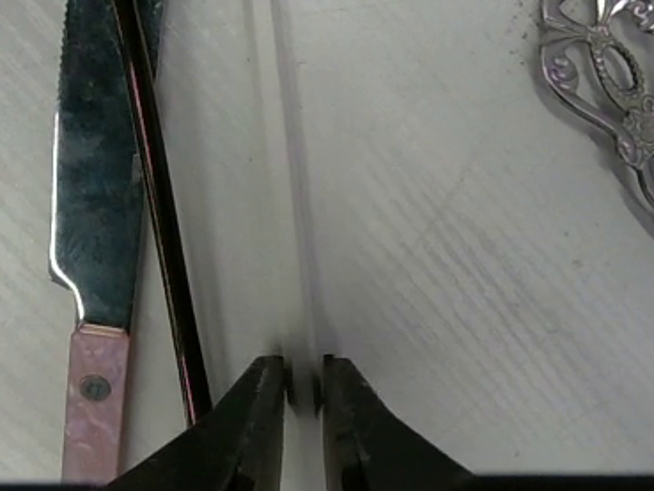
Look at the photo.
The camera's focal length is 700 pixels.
How far from the white table near (484,295) is the thin pale stick near (270,117), in inches? No need to be exact. Digits only. 2
What's the z-distance of the white table near (484,295) from the camera, in inches? No need to be exact. Digits only. 6
How far into the scene is the pink-handled knife near (100,208), counting from the camera, in inches? No need to be exact. Digits only. 5
The dark fork near (158,188) and the ornate silver handle near (640,117): distance, in inches? No need to be exact. Digits only. 4
i need the depth for pixel (353,22)
(Unit: inches) No need to be exact. Digits only. 5
what depth is the ornate silver handle near (640,117) at
(Unit: inches) No need to be exact. Digits only. 5
What depth would a depth sensor at the camera report for the thin pale stick near (270,117), in inches? No need to be exact. Digits only. 5
Estimate the camera's range to the dark fork near (158,188). (Unit: inches) No need to be exact. Digits only. 5
